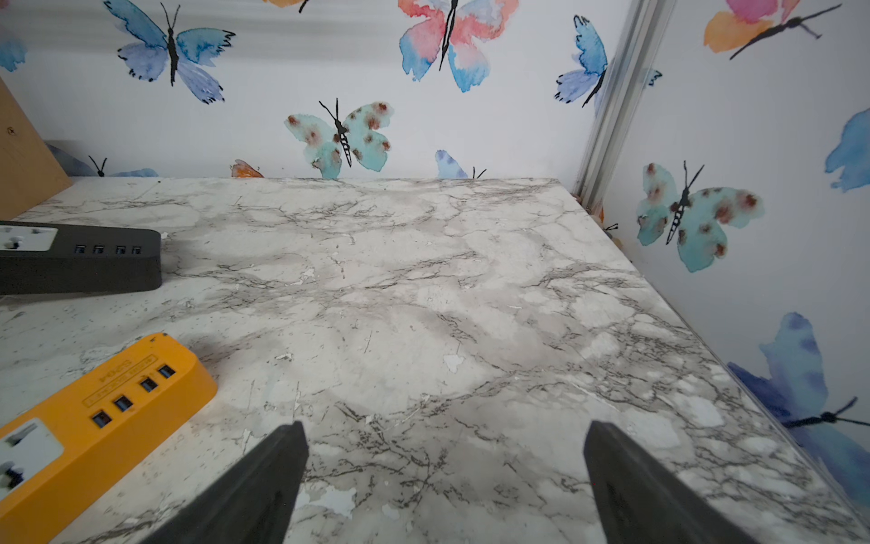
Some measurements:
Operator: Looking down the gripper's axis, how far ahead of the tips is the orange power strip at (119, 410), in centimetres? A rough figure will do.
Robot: 5 centimetres
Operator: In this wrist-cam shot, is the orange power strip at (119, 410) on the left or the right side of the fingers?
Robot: Left
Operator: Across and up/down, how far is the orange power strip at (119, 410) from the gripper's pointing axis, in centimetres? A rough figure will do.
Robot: 17 centimetres left and 5 centimetres down
